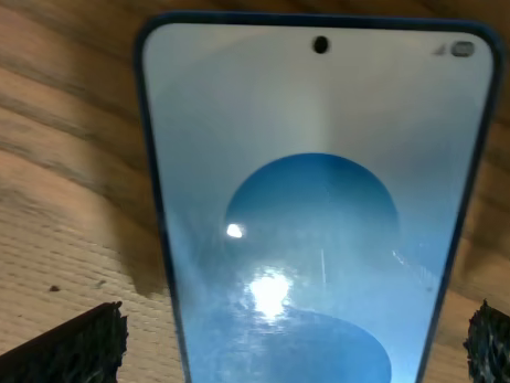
Should the gripper go up or down in the onboard camera view so it's aimed squarely at the phone at (317, 114)? Format: JSON
Answer: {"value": "up"}
Tool tip moves 3 cm along its heading. Still short of the phone at (317, 114) afterwards? Format: JSON
Answer: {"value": false}
